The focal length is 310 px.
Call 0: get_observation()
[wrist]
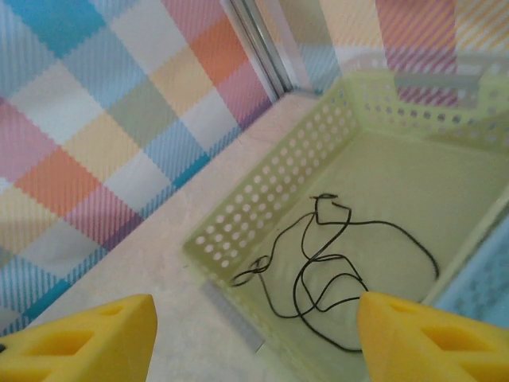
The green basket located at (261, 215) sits 36 cm from the camera.
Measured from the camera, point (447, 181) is 31 cm away.
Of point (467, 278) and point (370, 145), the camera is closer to point (467, 278).
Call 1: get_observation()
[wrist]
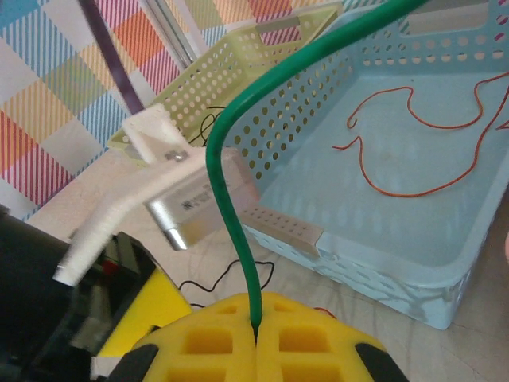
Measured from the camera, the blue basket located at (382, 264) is 14 cm away.
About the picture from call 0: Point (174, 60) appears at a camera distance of 52 cm.
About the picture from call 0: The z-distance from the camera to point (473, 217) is 27 cm.
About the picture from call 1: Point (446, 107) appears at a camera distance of 30 cm.
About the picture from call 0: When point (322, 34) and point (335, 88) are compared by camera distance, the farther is point (322, 34).
